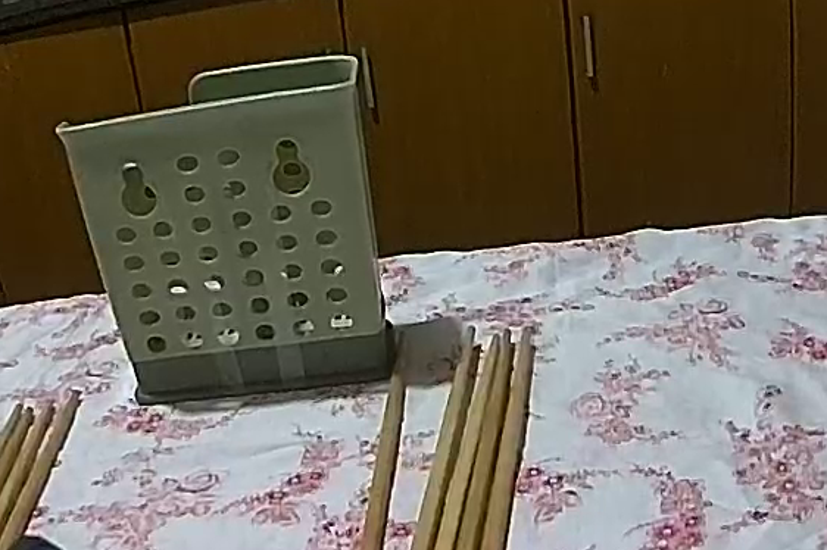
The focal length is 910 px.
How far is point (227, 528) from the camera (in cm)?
33.6
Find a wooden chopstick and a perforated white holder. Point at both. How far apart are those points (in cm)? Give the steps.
Wooden chopstick: at (392, 413), depth: about 39.4 cm
Perforated white holder: at (228, 208), depth: about 38.7 cm
Difference across the image: about 11.5 cm
Depth difference = 39.4 - 38.7 = 0.7 cm
Straight-line distance = sqrt(difference across the image^2 + depth difference^2) = sqrt(11.5^2 + 0.7^2) = 11.5 cm
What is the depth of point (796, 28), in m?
1.516
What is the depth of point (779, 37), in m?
1.523
